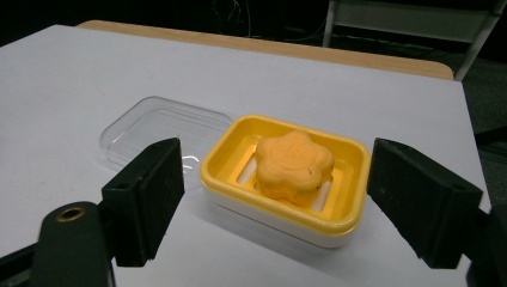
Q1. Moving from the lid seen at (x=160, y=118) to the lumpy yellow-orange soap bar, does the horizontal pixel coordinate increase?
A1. yes

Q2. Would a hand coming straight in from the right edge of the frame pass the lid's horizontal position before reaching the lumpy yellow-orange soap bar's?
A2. no

